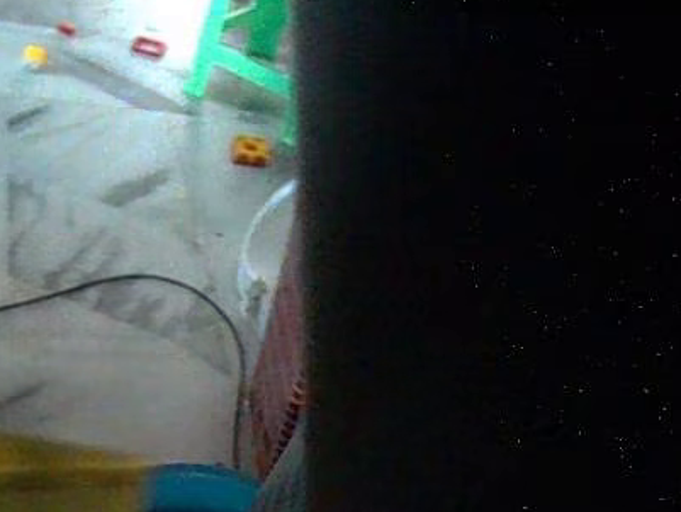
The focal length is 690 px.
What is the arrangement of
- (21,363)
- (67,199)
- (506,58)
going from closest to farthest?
(506,58)
(21,363)
(67,199)

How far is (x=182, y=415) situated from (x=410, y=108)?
0.94 meters

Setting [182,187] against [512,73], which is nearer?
[512,73]

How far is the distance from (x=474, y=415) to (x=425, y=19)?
1.24 inches

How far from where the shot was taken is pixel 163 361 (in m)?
0.99

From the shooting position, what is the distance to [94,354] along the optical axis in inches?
38.48

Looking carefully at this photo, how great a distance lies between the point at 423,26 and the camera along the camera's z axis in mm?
49

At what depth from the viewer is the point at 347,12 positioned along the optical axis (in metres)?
0.05

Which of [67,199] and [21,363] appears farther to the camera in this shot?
[67,199]

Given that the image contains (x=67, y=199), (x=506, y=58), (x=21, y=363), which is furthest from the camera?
(x=67, y=199)

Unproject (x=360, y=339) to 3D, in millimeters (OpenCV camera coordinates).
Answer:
(2, 7, 56)

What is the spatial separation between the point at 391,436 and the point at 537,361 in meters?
0.01

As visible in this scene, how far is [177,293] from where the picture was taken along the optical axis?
3.586 ft

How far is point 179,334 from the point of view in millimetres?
1036

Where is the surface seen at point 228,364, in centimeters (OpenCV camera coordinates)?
(-16.3, 16.1, 101.5)

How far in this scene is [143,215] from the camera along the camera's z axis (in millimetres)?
1204

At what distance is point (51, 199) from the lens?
1.18 m

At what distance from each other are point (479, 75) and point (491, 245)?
0.01 metres

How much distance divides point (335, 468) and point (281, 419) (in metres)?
0.76

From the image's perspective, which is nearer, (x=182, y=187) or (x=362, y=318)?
(x=362, y=318)

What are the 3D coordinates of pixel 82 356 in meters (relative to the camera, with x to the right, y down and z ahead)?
(-0.358, 0.141, 0.971)

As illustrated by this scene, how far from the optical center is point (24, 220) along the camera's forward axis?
1.13 meters

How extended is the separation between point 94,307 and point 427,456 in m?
1.05
